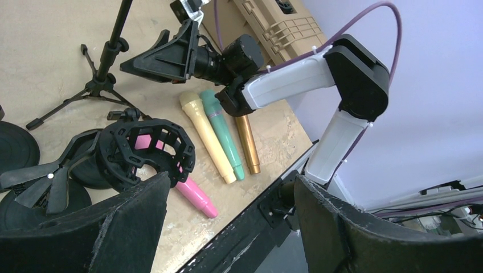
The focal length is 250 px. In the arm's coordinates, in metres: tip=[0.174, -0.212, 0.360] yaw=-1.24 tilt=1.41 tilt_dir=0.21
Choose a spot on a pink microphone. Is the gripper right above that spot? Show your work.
Pink microphone: pixel (203, 207)
Where the gripper would land: (113, 241)
Gap right in the picture ≈ 0.145 m
Gap up in the picture ≈ 0.073 m
Picture right, in the arm's axes = (cos(yaw), sin(yaw)) = (cos(-1.24), sin(-1.24)) = (0.325, -0.946)
Picture up, in the arm's axes = (-sin(yaw), cos(yaw)) = (0.946, 0.325)
Move = gap right × picture right + gap up × picture up = 0.145 × (0.325, -0.946) + 0.073 × (0.946, 0.325) = (0.116, -0.113) m
Target = tip + move = (0.174, -0.212) + (0.116, -0.113) = (0.290, -0.325) m
Length of the move = √(0.116² + (-0.113)²) = 0.162 m
Lined up (within 0.02 m)? 0.162 ≥ 0.02, so no
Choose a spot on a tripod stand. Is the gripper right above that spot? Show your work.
Tripod stand: pixel (116, 45)
Where the gripper would land: (113, 241)
Gap right in the picture ≈ -0.088 m
Gap up in the picture ≈ 0.239 m
Picture right, in the arm's axes = (cos(yaw), sin(yaw)) = (cos(-1.24), sin(-1.24)) = (0.325, -0.946)
Picture up, in the arm's axes = (-sin(yaw), cos(yaw)) = (0.946, 0.325)
Move = gap right × picture right + gap up × picture up = -0.088 × (0.325, -0.946) + 0.239 × (0.946, 0.325) = (0.197, 0.161) m
Target = tip + move = (0.174, -0.212) + (0.197, 0.161) = (0.371, -0.051) m
Length of the move = √(0.197² + 0.161²) = 0.254 m
Lined up (within 0.02 m)? 0.254 ≥ 0.02, so no
